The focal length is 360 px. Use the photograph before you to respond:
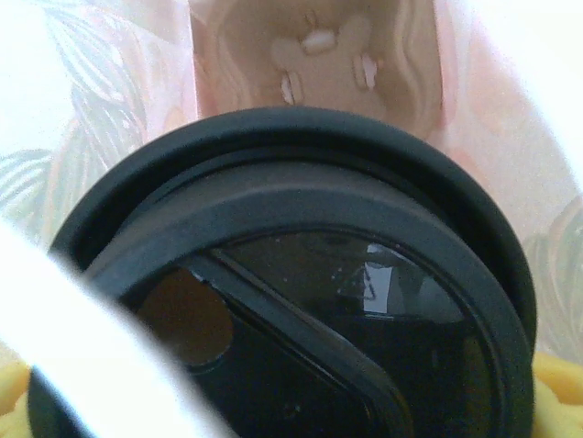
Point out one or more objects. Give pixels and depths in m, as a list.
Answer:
- lidded coffee cup (300, 301): 0.062 m

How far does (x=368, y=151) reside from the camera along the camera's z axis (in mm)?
67

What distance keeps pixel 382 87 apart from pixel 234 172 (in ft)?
0.577

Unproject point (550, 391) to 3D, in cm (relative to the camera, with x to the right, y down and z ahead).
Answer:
(4.5, 3.0, 6.2)

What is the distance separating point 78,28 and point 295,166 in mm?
242

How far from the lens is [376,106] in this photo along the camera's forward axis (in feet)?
0.701

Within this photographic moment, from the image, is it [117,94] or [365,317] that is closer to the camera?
[365,317]

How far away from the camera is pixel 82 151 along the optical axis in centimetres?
24.9

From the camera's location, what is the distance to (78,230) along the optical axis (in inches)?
2.71

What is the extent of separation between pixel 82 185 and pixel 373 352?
10.12 inches

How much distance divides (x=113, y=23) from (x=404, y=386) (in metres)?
0.261

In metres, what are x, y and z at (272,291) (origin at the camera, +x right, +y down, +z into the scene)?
(-0.003, 0.012, 0.060)

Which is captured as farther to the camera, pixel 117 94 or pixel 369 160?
pixel 117 94

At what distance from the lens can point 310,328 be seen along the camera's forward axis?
6.1 centimetres

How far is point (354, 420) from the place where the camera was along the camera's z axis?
0.065m

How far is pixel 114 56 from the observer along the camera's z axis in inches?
9.10

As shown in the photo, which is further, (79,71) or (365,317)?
(79,71)

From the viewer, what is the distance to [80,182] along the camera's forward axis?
25.4 cm
